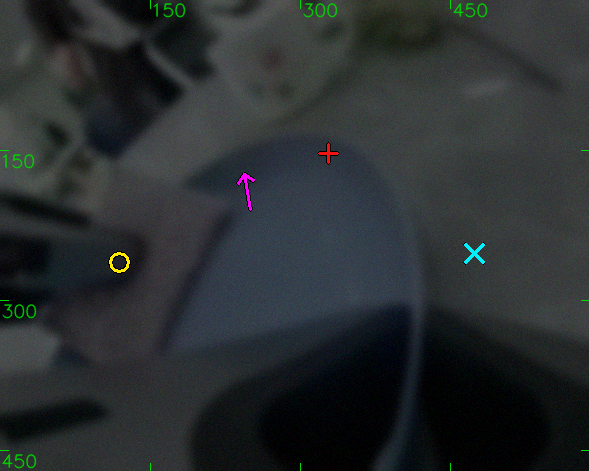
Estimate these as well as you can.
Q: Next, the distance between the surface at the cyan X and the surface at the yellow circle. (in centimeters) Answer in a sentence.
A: The direct distance between the surface at the cyan X and the surface at the yellow circle works out to 20.2 cm.
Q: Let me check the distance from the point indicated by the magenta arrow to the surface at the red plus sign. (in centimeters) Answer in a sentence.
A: Going straight from the point indicated by the magenta arrow to the surface at the red plus sign covers 7.3 cm.
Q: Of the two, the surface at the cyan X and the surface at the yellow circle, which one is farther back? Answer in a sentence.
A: Given the surface at the cyan X and the surface at the yellow circle, the farther one from the lens is the surface at the yellow circle.
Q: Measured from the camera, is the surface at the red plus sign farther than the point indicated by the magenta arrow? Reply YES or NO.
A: NO
